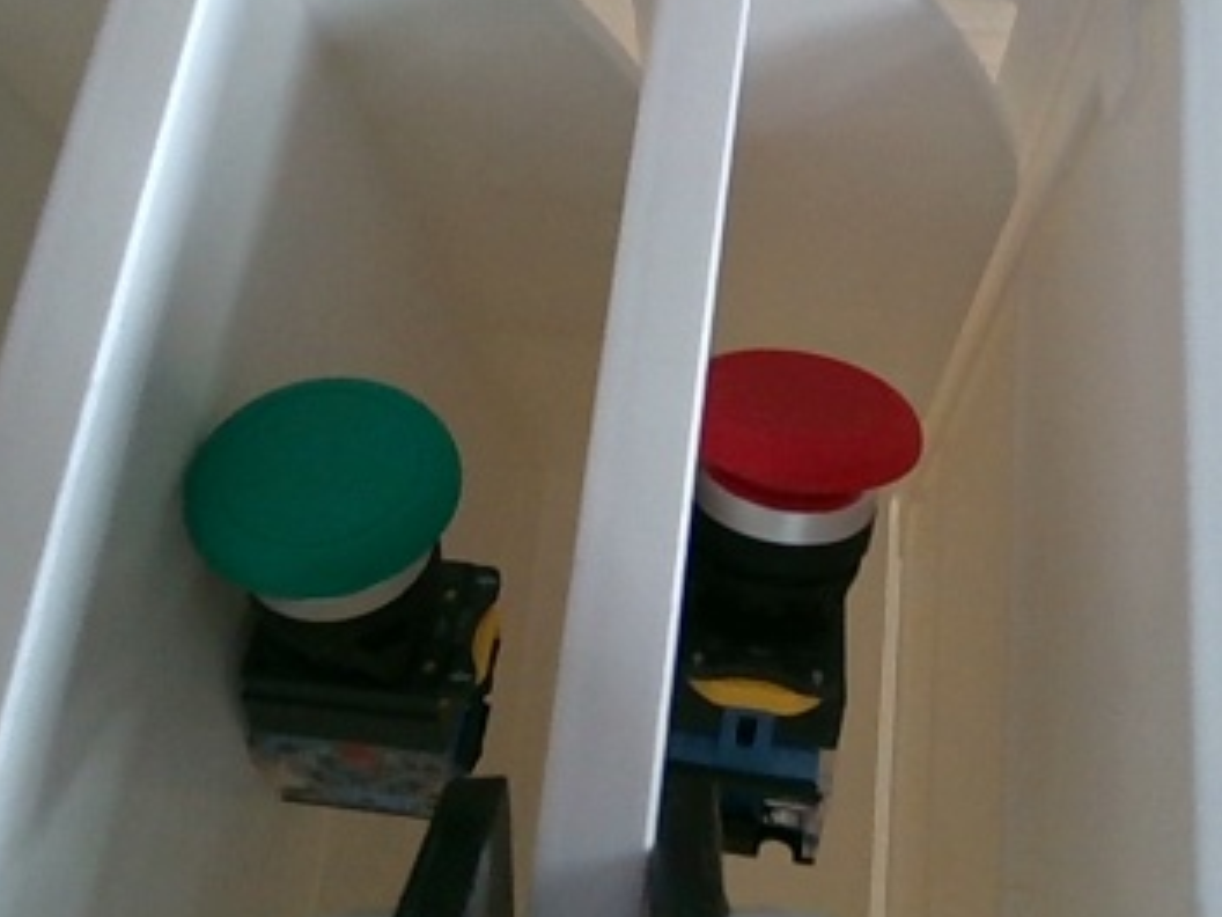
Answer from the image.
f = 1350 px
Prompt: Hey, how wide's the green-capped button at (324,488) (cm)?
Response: 3.7

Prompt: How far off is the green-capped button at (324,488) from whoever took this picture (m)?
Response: 0.189

